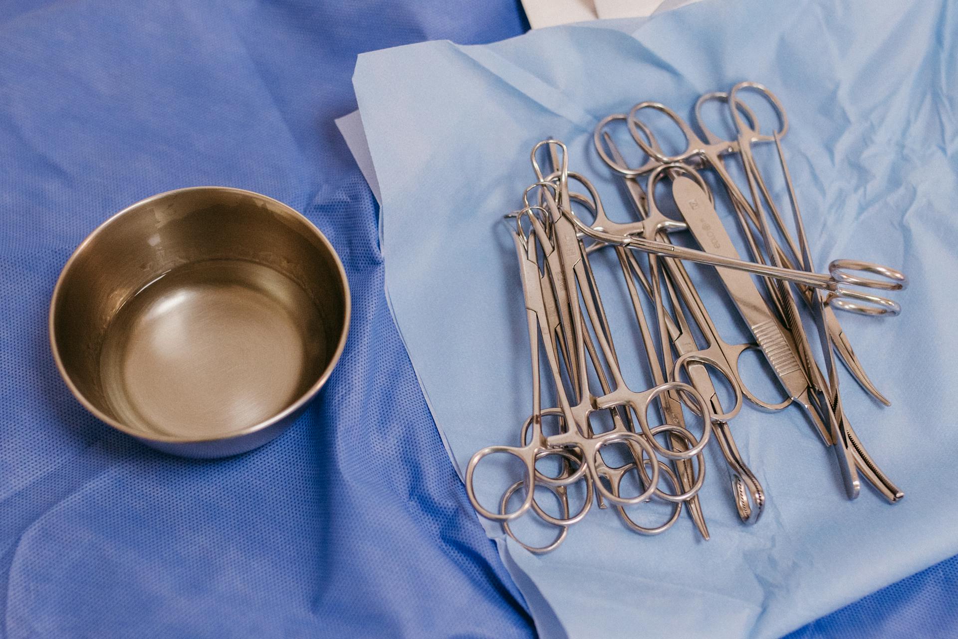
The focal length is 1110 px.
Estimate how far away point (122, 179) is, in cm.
48.4
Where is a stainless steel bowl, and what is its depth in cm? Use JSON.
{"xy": [199, 319], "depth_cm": 45.5}
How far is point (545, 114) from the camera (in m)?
0.509
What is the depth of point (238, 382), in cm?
43.9
